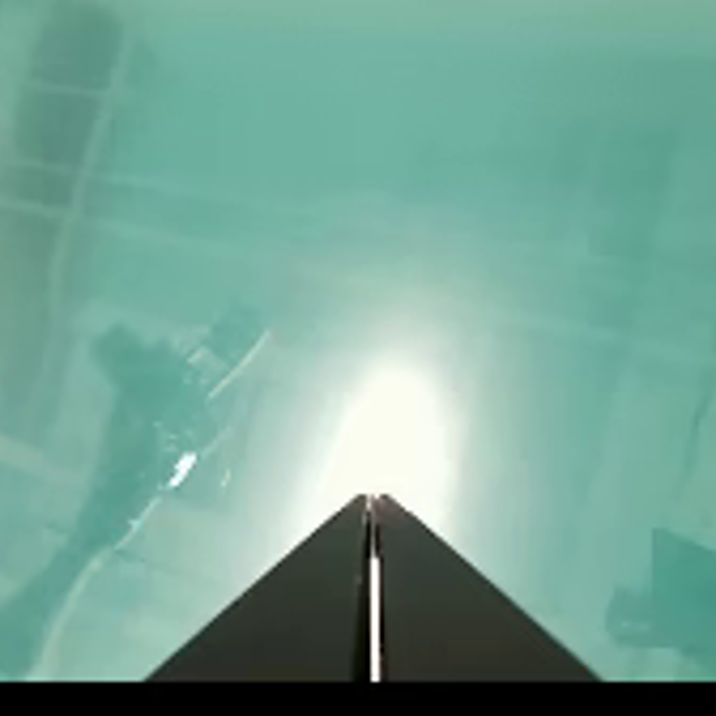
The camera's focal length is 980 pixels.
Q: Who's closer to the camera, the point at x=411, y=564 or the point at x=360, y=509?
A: the point at x=411, y=564
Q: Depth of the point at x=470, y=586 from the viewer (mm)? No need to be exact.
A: about 126 millimetres
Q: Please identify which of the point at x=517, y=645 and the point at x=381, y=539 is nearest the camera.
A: the point at x=517, y=645
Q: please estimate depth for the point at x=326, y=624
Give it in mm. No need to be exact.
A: about 117 millimetres
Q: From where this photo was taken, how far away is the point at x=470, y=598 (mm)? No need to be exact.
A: about 123 millimetres
